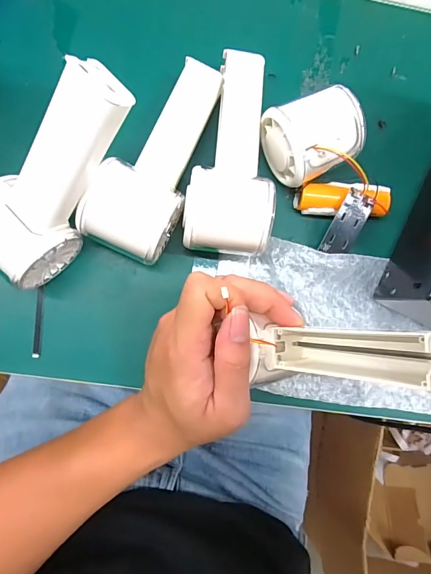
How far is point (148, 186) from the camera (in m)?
0.26
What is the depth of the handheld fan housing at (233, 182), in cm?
29.4
